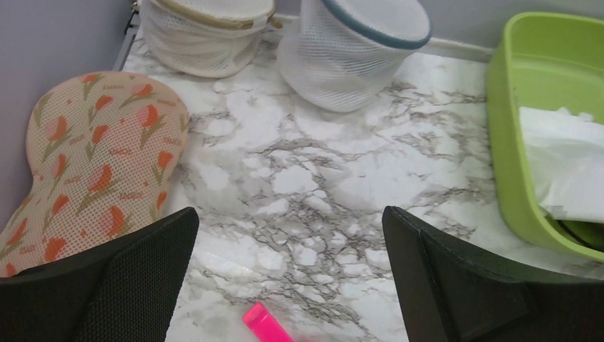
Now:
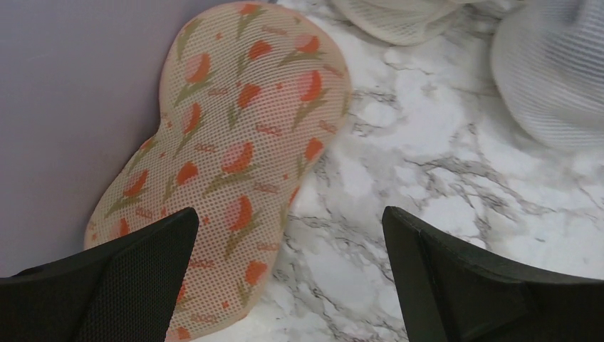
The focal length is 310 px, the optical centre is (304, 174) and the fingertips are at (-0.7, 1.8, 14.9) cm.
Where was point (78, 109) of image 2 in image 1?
out of view
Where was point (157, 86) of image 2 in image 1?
[24, 152]
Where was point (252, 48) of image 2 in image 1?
[97, 102]
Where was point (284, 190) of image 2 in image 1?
[149, 194]
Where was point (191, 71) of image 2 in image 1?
[52, 132]
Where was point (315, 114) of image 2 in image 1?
[158, 134]
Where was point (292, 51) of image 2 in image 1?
[129, 97]
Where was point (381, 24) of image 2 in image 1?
[200, 66]
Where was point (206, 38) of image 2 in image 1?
[59, 105]
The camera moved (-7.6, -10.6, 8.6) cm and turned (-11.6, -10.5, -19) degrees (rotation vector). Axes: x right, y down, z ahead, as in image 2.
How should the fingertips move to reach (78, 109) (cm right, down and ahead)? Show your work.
Same point in image 1: out of view, so can't triangulate
Estimated depth ≈ 22.3 cm
Right of the camera ≈ -16.5 cm
Down from the camera ≈ -4.8 cm
Offset = (right, down, depth) - fingertips = (-16.5, -4.8, 22.3) - (-0.7, 1.8, 14.9) = (-15.8, -6.6, 7.4) cm
If I closed now, would that point be between the fingertips? no
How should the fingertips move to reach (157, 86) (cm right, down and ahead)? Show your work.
Same point in image 1: (24, 152)
Lens distortion: small
Corrected for the turn = (24, 152) rotated by (11.6, 10.5, 19) degrees = (129, 19)
Disparity in y = 19 - 86 = -67 px
Pixels from centre = 19 - 174 = -155 px
Depth = (focal length × move down - pixels from centre × move ahead) / disparity = (310 × (-10.6) - (-155) × 8.6) / (-67) = (-3286 - (-1333)) / (-67) = -1953 / (-67) = 29.1 cm
Right of the camera = (x - centre x) × depth / focal length = (157 - 304) × 29.1 / 310 = -13.8 cm
Down from the camera = (y - centre y) × depth / focal length = (86 - 174) × 29.1 / 310 = -8.3 cm
Offset = (right, down, depth) - fingertips = (-13.8, -8.3, 29.1) - (-0.7, 1.8, 14.9) = (-13.1, -10.1, 14.2) cm
If I closed now, would that point be between the fingertips? no
